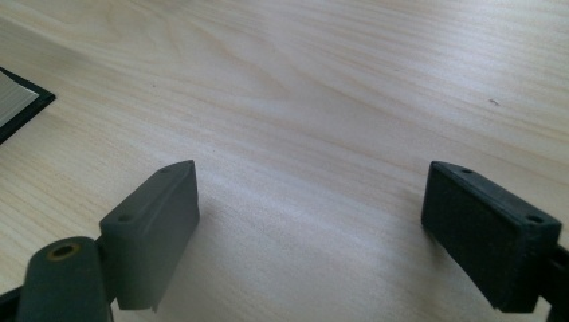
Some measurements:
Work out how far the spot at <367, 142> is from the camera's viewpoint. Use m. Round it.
0.12
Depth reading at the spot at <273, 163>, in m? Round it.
0.11
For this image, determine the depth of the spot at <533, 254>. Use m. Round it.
0.06
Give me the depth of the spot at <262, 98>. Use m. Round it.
0.13
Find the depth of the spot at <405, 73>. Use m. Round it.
0.14
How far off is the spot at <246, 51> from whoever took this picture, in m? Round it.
0.14
